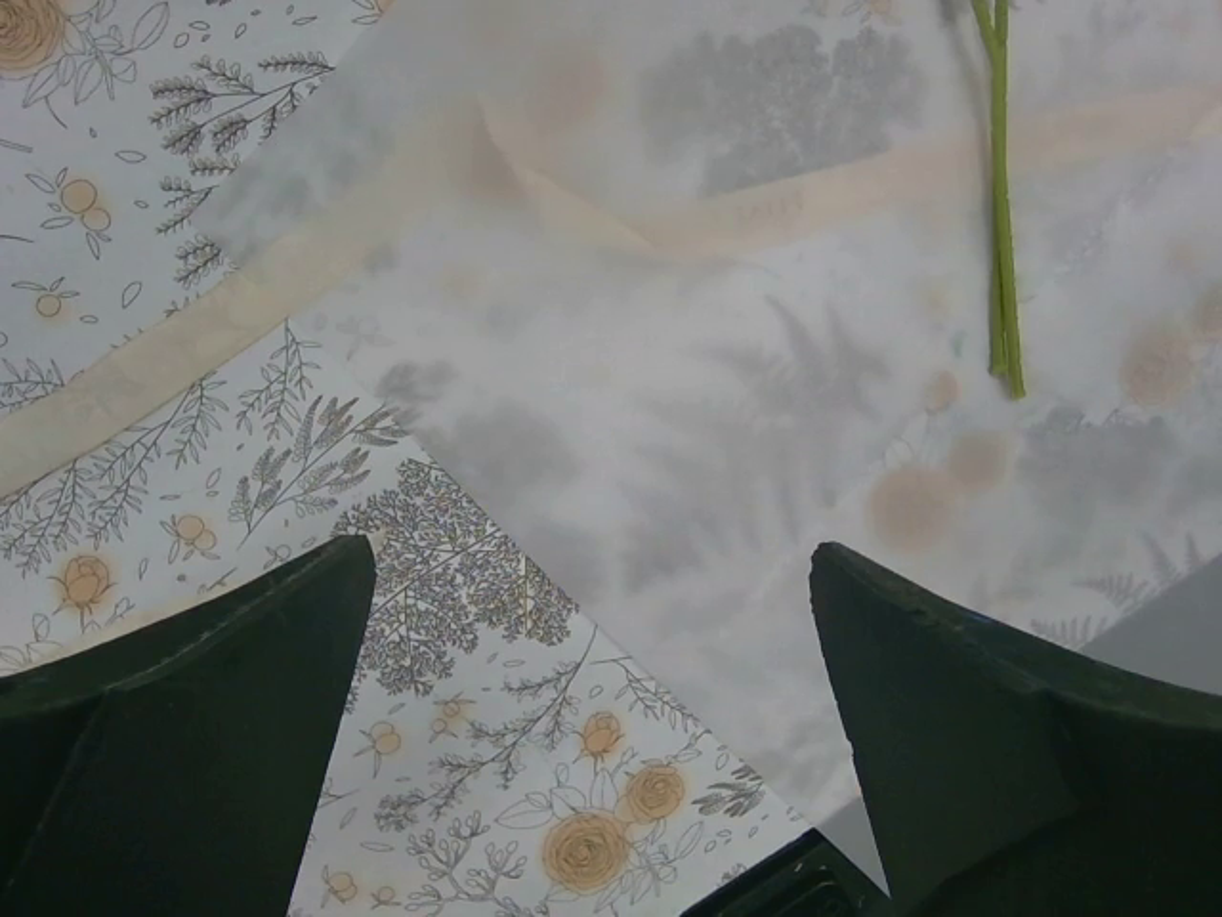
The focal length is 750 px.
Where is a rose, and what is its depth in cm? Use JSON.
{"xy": [587, 845], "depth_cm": 34.0}
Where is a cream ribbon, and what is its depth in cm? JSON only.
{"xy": [430, 167], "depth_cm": 29.6}
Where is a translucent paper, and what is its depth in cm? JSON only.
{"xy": [676, 316], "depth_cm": 31.9}
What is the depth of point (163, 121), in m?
0.279
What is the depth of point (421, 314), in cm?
30.2
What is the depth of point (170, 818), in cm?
8.0
